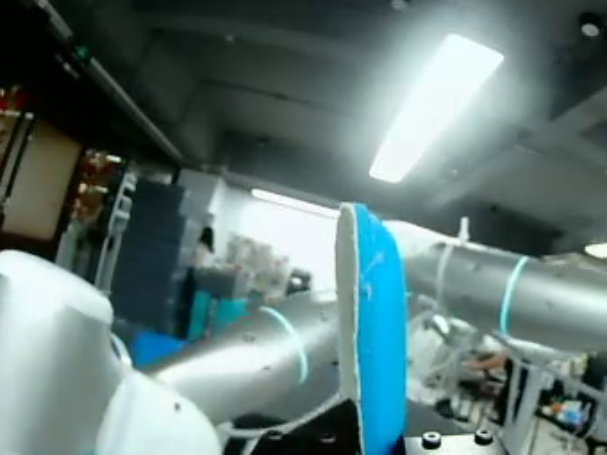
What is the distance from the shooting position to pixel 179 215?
179.1cm

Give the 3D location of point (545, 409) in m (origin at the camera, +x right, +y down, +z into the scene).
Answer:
(1.508, 1.159, 1.839)

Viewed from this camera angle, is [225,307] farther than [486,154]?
No

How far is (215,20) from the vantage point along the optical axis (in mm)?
2467

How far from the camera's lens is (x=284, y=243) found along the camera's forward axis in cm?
494.9

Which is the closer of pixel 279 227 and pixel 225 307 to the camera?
pixel 225 307

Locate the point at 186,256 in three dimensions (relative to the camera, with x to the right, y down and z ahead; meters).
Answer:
(-0.605, 0.134, 1.876)

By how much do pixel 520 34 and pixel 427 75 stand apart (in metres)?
0.731

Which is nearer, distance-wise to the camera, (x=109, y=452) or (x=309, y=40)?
(x=109, y=452)

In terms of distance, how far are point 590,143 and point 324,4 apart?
85.62 inches

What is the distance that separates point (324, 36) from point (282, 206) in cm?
291.1

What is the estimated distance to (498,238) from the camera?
435.0 centimetres

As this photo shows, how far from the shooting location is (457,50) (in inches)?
62.12

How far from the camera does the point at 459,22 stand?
78.08 inches

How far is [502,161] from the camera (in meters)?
2.899

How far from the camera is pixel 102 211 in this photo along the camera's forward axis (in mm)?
3837

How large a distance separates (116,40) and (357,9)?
208.6 cm
